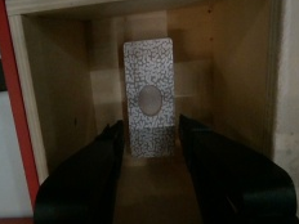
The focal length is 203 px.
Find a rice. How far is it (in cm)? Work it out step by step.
Location: (148, 81)
Edge pixels: (128, 99), (173, 96)
Size in the image = sqrt((173 - 128)**2 + (99 - 96)**2) = 45 px
True size ~ 3.4 cm
Distance from the camera = focal length * true size / size in the image = 203 * 3.4 / 45 = 15.3 cm
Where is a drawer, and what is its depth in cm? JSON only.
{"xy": [54, 30], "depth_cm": 11.5}
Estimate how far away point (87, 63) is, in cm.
16.8
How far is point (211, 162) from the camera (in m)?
0.09
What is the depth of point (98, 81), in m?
0.18
